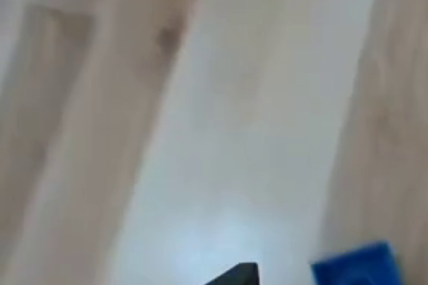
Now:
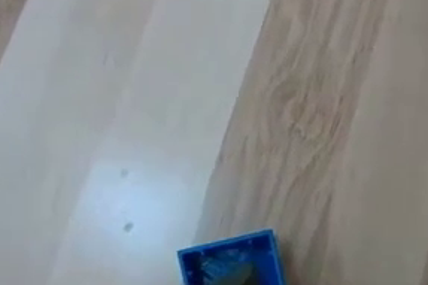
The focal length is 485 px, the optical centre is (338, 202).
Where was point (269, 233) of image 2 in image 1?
[385, 243]
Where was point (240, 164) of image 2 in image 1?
[350, 188]
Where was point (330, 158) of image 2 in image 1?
[426, 176]
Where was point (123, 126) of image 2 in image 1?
[252, 166]
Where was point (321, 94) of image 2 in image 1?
[412, 123]
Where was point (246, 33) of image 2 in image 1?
[344, 81]
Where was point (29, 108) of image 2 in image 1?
[179, 159]
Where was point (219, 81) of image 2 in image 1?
[326, 122]
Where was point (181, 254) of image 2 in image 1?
[313, 266]
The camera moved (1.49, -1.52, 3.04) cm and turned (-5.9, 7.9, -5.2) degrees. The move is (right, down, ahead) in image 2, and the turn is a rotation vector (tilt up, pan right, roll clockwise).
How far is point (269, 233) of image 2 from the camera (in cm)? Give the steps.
In image 1: (385, 243)
Lens distortion: small
Corrected for the turn = (385, 243) rotated by (5.9, -7.9, 5.2) degrees = (316, 194)
Disparity in x = 316 − 269 = 47 px
Pixels from centre = 316 − 338 = -22 px
Depth = (focal length × move right − pixels from centre × move ahead) ÷ disparity = (485 × 1.49 − (-22) × 3.04) ÷ 47 = (722.65 − (-66.88)) ÷ 47 = 789.53 ÷ 47 = 16.8 cm
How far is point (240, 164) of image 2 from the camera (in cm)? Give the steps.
In image 1: (350, 188)
Lens distortion: small
Corrected for the turn = (350, 188) rotated by (5.9, -7.9, 5.2) degrees = (286, 136)
Disparity in x = 286 − 240 = 46 px
Pixels from centre = 286 − 338 = -52 px
Depth = (focal length × move right − pixels from centre × move ahead) ÷ disparity = (485 × 1.49 − (-52) × 3.04) ÷ 46 = (722.65 − (-158.08)) ÷ 46 = 880.73 ÷ 46 = 19.1 cm
